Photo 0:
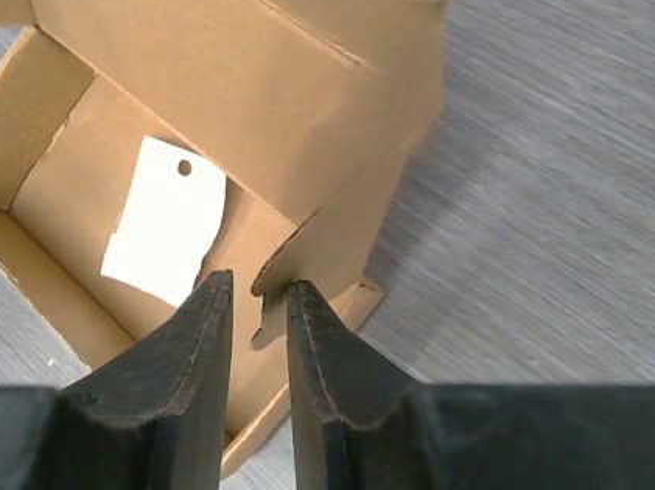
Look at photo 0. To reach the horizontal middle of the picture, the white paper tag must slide right.
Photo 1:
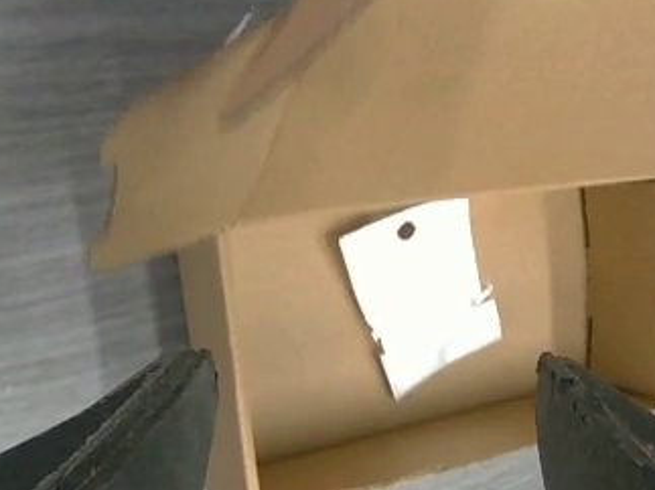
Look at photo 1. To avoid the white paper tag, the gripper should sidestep left.
